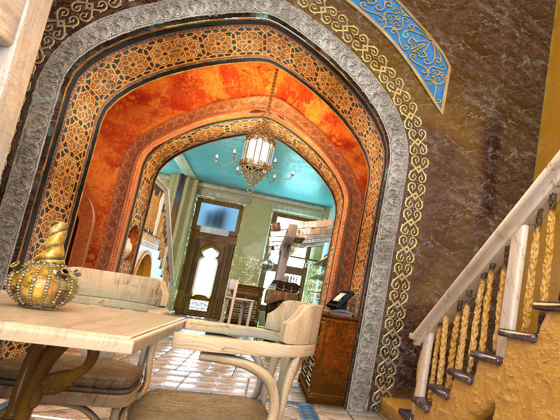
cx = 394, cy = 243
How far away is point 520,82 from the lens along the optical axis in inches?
253

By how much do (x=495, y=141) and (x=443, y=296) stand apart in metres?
2.90

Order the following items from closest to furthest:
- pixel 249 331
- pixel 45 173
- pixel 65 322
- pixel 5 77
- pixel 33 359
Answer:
pixel 65 322
pixel 33 359
pixel 249 331
pixel 5 77
pixel 45 173

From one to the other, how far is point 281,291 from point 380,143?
15.6 feet

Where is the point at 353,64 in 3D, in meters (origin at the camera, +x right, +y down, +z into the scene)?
(-0.51, -2.19, 5.70)

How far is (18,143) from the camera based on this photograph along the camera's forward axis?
4698 millimetres

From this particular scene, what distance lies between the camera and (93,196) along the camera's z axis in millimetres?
7767

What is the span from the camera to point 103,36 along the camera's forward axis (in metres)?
4.98

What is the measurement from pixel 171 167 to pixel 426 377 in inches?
496

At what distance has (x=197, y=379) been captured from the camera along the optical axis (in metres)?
5.73

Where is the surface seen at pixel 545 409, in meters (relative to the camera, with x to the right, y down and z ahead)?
(0.85, 0.91, 2.53)

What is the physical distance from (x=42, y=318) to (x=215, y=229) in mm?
14932

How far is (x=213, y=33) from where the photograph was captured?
18.6 feet

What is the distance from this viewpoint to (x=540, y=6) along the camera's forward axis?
6.65m

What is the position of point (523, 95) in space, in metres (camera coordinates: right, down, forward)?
(1.77, -2.04, 6.43)

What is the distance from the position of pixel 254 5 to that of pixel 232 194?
1111 centimetres

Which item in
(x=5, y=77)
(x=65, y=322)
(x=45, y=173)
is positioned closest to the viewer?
(x=65, y=322)

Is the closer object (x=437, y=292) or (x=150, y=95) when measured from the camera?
(x=437, y=292)

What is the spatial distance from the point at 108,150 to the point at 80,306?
6969 mm

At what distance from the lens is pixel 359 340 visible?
17.8 ft

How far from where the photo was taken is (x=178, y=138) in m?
8.49

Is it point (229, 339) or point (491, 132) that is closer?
point (229, 339)

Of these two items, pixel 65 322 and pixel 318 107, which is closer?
pixel 65 322
